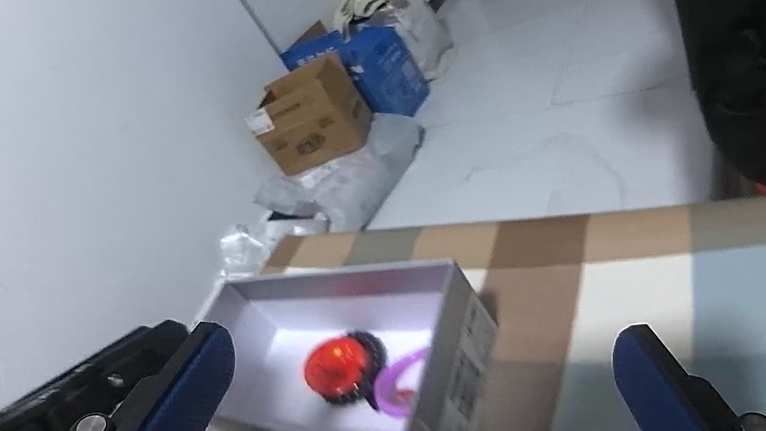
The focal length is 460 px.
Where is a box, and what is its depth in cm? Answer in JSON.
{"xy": [312, 116], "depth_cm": 111.3}
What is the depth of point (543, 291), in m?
0.251
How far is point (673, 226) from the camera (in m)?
0.233
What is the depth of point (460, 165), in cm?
114.2
